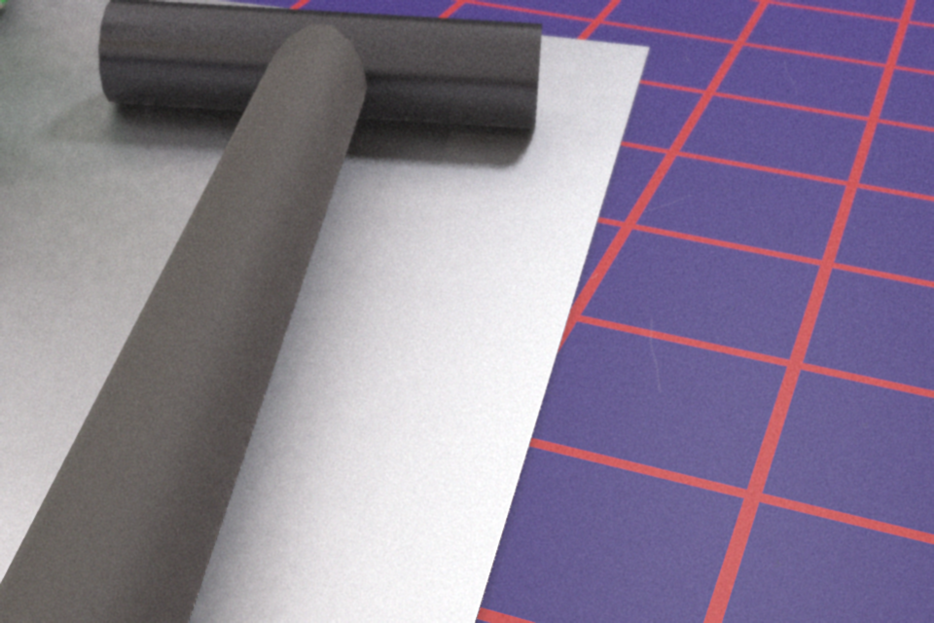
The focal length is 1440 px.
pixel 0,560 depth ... 0.220 meters
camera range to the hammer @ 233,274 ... 0.249 meters
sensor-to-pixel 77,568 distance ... 0.180 meters
